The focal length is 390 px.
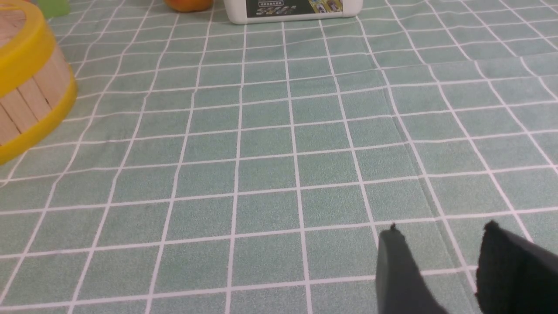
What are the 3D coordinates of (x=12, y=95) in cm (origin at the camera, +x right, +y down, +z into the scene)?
(-23.1, -5.8, 33.3)

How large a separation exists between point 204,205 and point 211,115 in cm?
11.6

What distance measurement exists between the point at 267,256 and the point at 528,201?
6.99 inches

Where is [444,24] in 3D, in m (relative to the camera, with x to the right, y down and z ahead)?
(0.188, -0.168, 0.477)

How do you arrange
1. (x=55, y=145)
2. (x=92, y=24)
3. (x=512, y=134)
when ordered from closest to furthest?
(x=512, y=134), (x=55, y=145), (x=92, y=24)

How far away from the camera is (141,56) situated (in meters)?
0.48

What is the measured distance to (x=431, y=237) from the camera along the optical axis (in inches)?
9.90

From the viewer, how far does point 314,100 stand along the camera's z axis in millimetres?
378

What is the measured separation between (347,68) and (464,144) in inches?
6.11

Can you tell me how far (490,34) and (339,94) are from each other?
20.7 cm

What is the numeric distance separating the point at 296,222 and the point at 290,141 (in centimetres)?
8.9

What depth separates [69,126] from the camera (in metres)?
0.39

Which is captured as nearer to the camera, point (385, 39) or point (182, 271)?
point (182, 271)

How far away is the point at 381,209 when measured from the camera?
272 mm

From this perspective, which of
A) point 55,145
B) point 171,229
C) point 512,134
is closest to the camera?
point 171,229

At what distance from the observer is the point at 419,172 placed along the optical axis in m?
0.29

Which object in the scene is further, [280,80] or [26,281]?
[280,80]

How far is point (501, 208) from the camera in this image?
0.26m

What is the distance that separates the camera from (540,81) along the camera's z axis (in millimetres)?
371

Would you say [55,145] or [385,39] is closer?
[55,145]

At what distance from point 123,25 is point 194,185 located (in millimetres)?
370

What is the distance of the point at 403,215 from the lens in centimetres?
26.7

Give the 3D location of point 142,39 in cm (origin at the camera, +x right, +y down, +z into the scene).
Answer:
(-19.1, -16.5, 52.3)
